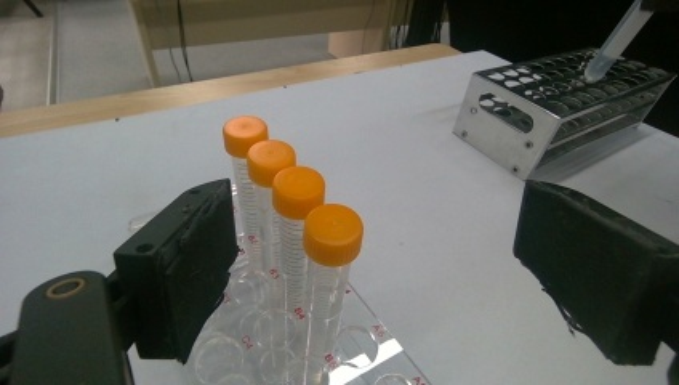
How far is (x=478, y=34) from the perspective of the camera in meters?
1.347

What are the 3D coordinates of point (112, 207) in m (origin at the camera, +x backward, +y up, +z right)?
(-0.279, -0.012, -0.183)

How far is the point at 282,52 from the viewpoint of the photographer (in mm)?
2321

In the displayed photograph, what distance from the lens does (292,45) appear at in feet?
7.940

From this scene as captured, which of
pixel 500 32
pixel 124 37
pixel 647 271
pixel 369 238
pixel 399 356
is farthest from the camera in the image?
pixel 124 37

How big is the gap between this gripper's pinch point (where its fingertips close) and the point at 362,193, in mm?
206

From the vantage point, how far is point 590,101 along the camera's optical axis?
33.0cm

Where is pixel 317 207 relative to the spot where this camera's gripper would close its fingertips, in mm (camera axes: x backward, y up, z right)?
(-14, -4, -18)

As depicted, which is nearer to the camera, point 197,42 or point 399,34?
point 197,42

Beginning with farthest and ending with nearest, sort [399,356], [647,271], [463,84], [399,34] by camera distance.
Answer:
[399,34] → [463,84] → [399,356] → [647,271]

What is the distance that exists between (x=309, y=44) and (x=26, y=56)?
1673 millimetres

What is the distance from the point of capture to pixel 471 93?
0.369 m

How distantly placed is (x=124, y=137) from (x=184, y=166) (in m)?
0.084

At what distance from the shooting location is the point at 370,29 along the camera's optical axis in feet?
5.810

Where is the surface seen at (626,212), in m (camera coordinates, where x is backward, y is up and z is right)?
(-0.326, -0.019, 0.272)

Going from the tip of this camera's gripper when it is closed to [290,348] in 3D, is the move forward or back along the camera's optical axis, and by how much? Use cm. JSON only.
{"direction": "forward", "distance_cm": 2.8}

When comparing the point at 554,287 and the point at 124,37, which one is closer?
the point at 554,287

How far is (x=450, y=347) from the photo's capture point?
21.6 cm

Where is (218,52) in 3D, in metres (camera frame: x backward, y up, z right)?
(-2.233, 0.904, -0.778)

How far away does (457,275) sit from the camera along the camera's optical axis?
25.8 cm

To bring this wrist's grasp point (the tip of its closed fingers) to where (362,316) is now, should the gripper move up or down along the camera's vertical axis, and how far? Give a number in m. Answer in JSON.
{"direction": "down", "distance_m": 0.053}

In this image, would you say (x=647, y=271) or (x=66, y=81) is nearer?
(x=647, y=271)

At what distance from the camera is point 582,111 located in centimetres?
31.8

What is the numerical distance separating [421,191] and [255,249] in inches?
7.69

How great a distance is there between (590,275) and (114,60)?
2.531 metres

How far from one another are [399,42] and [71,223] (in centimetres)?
176.8

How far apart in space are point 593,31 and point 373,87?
0.865 meters
